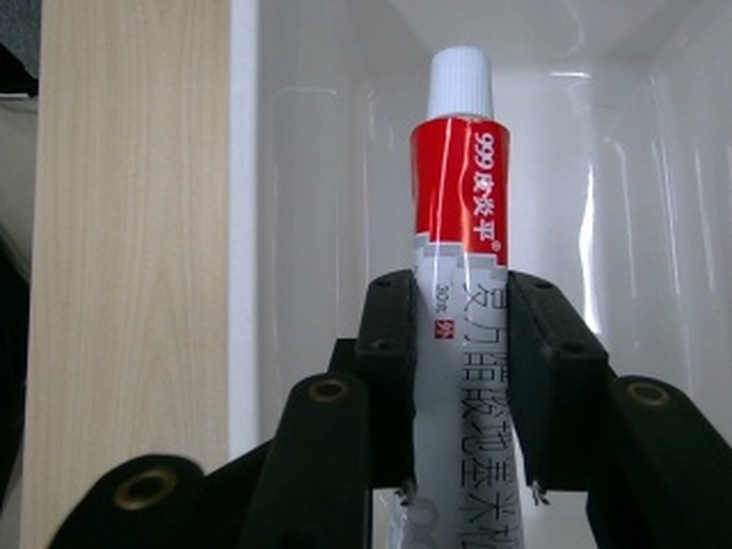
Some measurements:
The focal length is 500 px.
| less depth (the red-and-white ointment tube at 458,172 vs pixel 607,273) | red-and-white ointment tube at 458,172 |
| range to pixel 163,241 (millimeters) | 267 |
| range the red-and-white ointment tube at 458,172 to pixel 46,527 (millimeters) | 278 |
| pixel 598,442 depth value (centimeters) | 7 |
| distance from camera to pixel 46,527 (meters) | 0.26 |
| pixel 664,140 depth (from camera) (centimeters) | 23 |
